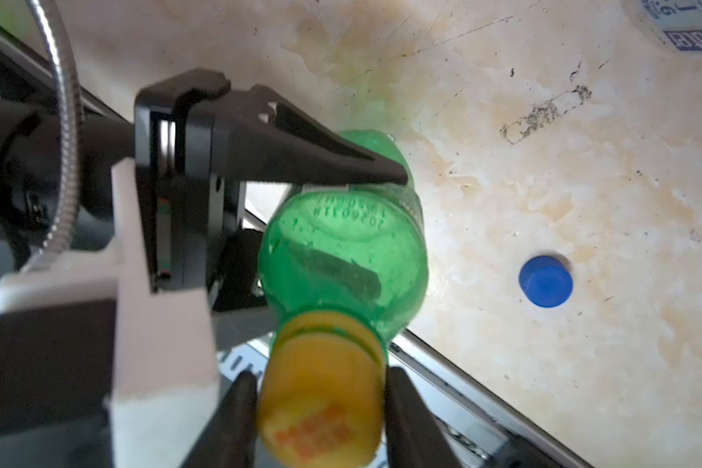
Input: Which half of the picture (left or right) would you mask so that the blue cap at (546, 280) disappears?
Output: right
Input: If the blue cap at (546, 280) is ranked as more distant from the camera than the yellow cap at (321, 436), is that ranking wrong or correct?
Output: correct
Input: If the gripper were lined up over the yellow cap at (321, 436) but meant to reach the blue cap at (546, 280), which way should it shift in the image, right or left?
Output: right
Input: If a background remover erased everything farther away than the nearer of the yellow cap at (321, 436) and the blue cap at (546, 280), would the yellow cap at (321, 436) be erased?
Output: no
